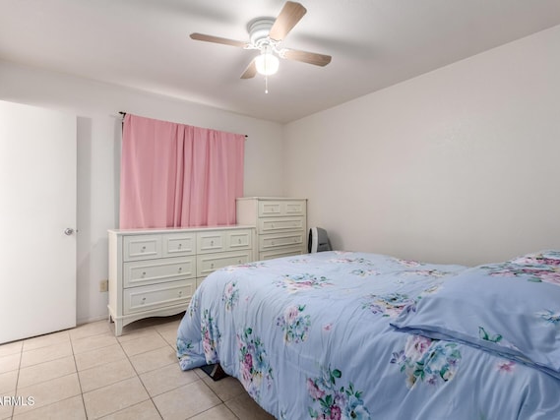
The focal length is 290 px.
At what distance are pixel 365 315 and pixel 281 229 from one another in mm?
2571

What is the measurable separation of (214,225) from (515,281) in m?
3.02

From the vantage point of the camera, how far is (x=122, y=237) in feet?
8.55

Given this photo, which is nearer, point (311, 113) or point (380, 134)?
point (380, 134)

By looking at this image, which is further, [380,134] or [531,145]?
[380,134]

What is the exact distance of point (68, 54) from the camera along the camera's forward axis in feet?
7.92

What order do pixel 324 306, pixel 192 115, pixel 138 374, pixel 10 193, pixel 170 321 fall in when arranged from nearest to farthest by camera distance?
pixel 324 306 → pixel 138 374 → pixel 10 193 → pixel 170 321 → pixel 192 115

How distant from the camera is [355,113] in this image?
3.38 meters

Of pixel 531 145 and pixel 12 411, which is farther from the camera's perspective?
pixel 531 145

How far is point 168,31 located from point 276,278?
6.21 feet

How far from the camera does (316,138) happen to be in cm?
389

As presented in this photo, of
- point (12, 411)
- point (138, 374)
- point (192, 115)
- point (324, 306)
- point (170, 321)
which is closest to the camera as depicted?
point (324, 306)

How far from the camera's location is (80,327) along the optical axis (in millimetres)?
2784

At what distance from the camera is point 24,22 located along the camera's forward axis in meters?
2.00

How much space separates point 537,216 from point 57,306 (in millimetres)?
4030

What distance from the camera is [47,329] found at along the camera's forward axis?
2600mm

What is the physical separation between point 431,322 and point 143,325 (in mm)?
2772

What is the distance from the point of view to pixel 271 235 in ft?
11.9

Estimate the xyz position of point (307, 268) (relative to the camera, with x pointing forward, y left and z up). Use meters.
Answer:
(2.10, -0.20, -0.42)

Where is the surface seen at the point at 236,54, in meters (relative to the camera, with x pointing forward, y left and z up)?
(2.40, 0.36, 1.28)

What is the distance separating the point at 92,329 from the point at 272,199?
227 centimetres

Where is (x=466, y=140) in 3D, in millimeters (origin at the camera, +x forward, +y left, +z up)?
(2497, -1593, 598)

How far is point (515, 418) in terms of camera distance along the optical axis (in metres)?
0.72
